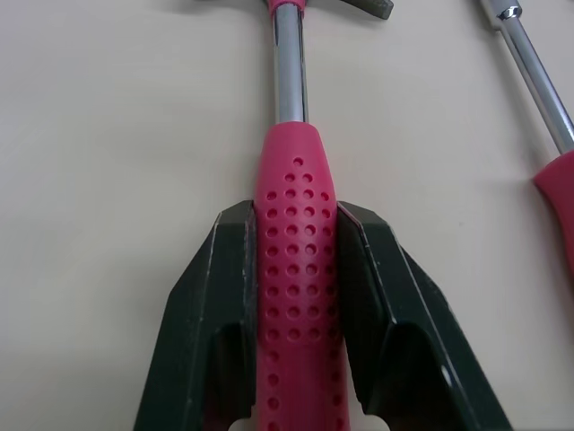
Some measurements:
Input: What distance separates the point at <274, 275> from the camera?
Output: Roughly 8.0 centimeters from the viewpoint.
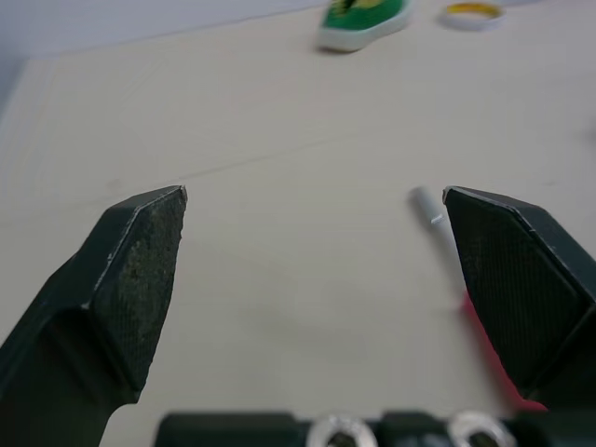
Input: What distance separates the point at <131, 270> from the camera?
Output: Roughly 6.4 centimeters from the viewpoint.
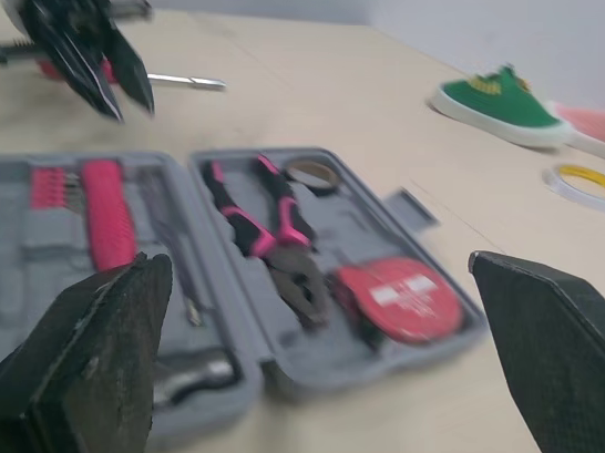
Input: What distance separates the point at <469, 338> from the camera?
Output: Roughly 22.0 centimeters from the viewpoint.
